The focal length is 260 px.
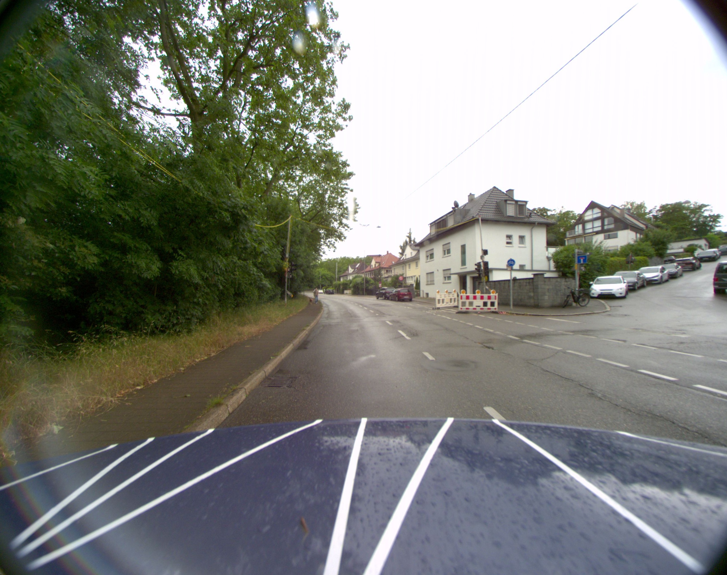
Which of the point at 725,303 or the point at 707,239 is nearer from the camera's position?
the point at 725,303

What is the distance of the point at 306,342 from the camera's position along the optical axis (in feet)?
26.5

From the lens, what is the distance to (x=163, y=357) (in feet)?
13.7

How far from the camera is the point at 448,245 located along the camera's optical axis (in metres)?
28.8

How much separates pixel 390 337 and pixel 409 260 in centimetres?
4717

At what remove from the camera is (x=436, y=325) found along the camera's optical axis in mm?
10875

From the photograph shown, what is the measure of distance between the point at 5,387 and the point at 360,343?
21.1ft

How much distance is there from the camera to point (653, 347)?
20.8 ft

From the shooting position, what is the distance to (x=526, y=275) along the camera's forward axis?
21.0 metres

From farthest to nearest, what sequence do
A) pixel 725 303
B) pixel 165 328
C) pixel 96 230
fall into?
pixel 725 303, pixel 165 328, pixel 96 230

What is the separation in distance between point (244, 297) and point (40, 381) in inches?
305

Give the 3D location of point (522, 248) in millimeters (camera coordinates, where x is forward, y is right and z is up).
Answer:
(24800, 15258, 4028)

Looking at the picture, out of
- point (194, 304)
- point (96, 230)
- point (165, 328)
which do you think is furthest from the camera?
point (194, 304)

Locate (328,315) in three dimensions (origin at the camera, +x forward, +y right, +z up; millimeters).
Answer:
(16253, -2309, -1575)

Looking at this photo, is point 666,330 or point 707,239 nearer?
point 666,330

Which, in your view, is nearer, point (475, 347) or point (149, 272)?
point (149, 272)

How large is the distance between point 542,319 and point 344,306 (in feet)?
49.7

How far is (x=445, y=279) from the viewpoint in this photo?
2976 centimetres

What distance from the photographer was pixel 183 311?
700cm

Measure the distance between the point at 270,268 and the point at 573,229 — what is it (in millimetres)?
66530

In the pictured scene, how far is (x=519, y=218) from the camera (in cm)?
2447

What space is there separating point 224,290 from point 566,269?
972 inches

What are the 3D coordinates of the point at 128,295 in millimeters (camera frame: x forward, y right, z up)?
(5661, -5251, -118)
